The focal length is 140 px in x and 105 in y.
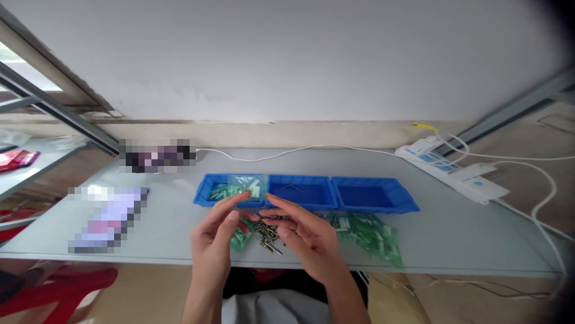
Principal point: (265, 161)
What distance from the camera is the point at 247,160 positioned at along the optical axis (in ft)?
1.506

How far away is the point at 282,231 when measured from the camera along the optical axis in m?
0.183

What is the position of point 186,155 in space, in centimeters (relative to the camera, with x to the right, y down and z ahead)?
(-24.0, -2.4, 42.5)

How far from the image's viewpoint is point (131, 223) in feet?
1.161

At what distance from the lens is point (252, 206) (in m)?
0.309

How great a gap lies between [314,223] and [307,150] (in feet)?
1.154

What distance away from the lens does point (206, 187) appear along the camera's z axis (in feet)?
1.118

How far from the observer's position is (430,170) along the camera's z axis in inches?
15.20

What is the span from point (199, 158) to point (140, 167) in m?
0.148

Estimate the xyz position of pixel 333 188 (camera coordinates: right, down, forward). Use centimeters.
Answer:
(14.8, 7.8, 31.0)

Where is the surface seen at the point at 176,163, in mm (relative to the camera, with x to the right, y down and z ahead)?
(-265, 7, 412)

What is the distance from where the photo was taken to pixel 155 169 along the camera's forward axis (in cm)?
39.1

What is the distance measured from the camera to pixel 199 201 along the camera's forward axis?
0.308m

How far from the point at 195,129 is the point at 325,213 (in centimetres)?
47.5

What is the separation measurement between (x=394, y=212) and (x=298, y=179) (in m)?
0.215

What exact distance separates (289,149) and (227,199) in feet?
1.176

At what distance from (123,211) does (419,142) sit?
83.6 cm

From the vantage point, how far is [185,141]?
0.423 metres
